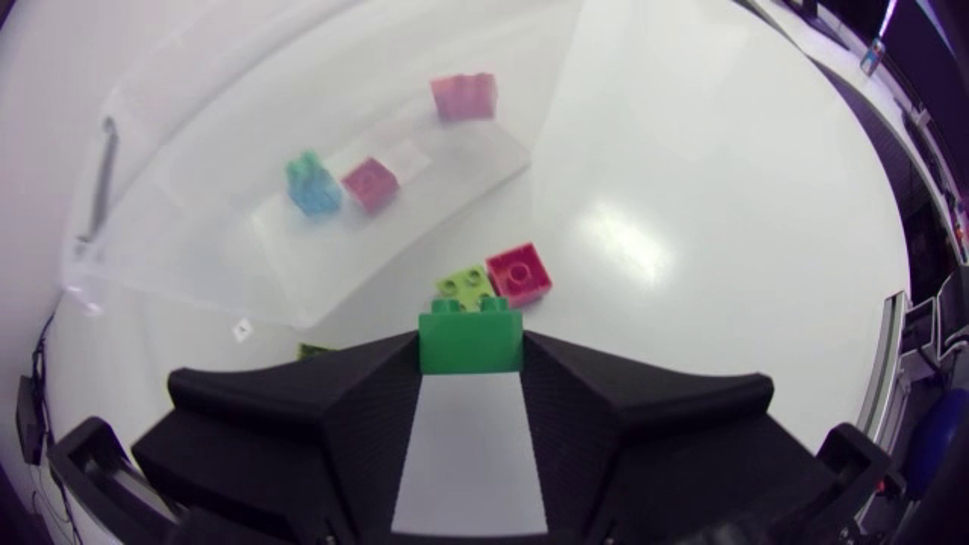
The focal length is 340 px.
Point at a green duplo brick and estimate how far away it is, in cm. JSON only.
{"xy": [471, 333], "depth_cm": 9.8}
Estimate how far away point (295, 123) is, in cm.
31.5
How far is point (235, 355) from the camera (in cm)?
21.7
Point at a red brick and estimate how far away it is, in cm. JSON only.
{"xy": [517, 273], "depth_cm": 21.3}
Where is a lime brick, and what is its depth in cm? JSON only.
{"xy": [461, 283], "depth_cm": 21.0}
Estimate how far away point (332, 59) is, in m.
0.361
